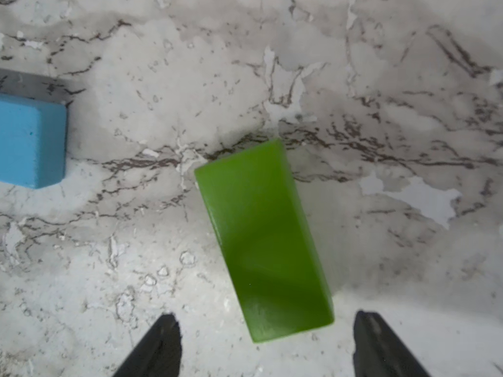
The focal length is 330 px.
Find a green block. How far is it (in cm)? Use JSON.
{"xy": [246, 184], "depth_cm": 10.6}
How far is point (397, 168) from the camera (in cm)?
11.3
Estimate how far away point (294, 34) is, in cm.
11.2
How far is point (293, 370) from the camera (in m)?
0.128
